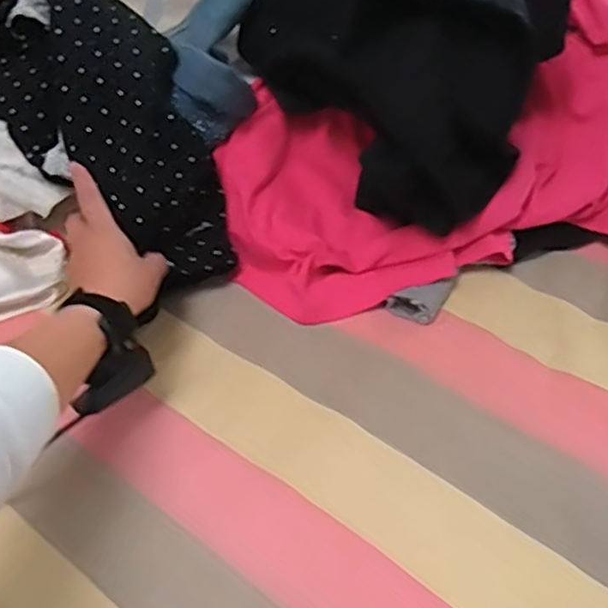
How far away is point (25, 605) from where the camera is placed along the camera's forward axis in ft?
1.568

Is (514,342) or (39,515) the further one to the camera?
(514,342)

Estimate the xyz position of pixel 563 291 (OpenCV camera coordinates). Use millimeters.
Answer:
(260, -13, 663)

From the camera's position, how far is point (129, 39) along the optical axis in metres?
0.637

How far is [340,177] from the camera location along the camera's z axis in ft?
2.360

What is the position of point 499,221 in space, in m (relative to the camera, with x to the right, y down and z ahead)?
(0.192, -0.081, 0.651)

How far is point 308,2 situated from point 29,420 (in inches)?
19.43

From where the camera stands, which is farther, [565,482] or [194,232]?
[194,232]

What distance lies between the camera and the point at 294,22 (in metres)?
0.685

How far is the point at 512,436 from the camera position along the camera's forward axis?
1.899 ft

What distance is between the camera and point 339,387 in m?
0.632

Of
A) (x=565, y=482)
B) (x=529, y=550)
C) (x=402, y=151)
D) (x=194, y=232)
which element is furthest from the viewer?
(x=194, y=232)

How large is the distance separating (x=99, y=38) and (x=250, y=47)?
0.567 ft

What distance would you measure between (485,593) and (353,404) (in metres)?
0.201

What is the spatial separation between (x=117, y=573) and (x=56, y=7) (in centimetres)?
51.6

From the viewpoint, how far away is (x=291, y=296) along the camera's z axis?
65.6 centimetres

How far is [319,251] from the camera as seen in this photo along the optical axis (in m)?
0.663

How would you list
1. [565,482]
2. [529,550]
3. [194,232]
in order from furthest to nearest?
[194,232] > [565,482] > [529,550]

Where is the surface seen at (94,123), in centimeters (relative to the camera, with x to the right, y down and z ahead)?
(-19.8, -17.1, 62.7)

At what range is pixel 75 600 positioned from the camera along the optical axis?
48.4 cm

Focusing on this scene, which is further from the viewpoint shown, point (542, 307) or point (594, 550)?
point (542, 307)

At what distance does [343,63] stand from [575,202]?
0.275m

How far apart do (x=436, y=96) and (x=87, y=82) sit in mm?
325
